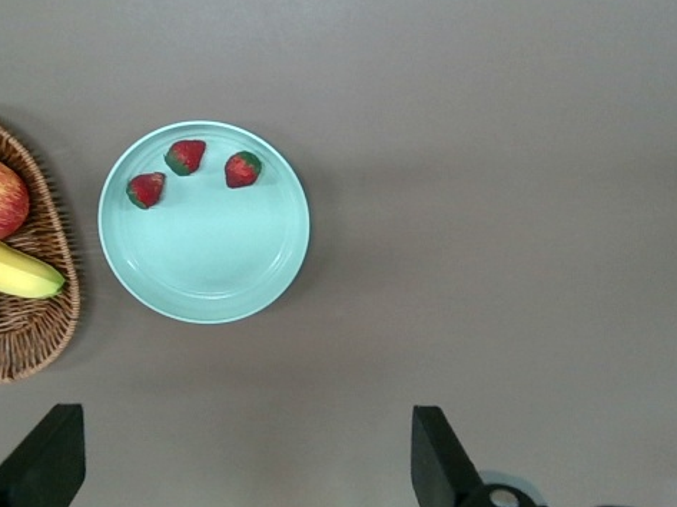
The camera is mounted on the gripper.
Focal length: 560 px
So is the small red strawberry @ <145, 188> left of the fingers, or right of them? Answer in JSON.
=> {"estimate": "left"}
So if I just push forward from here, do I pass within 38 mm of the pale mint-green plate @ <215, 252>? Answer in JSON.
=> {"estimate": false}
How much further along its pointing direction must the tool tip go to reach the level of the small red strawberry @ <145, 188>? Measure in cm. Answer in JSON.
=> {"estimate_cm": 34.7}
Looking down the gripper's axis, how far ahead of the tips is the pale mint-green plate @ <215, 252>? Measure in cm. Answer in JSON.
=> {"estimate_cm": 38.3}
